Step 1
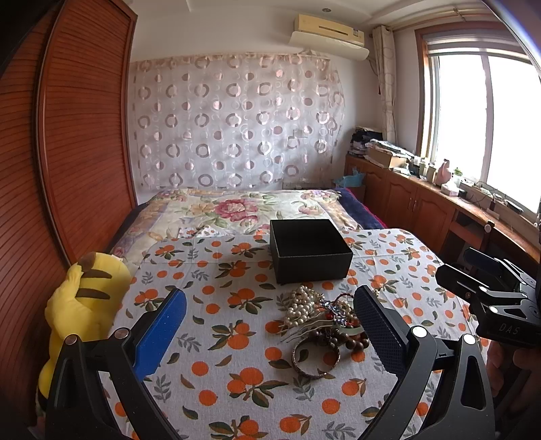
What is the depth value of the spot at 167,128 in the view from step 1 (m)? 1.75
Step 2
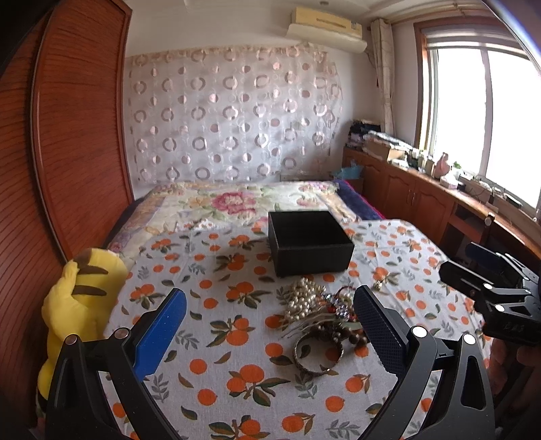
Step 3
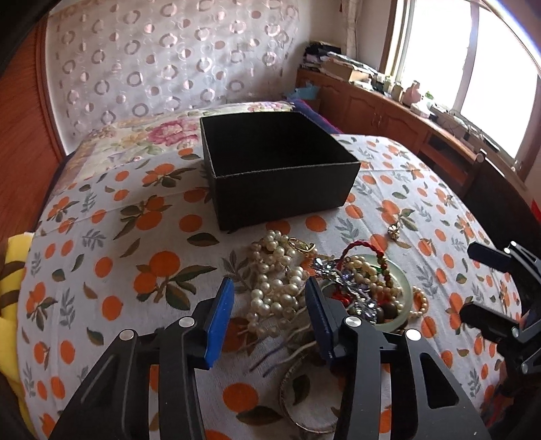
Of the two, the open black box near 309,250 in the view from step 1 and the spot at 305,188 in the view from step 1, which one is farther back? spot at 305,188 in the view from step 1
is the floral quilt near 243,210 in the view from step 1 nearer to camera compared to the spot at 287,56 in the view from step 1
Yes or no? yes
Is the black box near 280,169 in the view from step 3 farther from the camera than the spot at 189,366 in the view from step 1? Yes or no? no
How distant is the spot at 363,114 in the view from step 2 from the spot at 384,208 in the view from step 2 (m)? 1.22
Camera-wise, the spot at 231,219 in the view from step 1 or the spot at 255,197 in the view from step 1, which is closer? spot at 231,219 in the view from step 1
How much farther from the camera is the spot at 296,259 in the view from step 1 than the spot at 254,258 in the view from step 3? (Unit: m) 0.16
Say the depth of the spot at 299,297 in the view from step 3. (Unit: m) 0.13
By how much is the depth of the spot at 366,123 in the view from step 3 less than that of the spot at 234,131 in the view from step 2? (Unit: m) 0.61
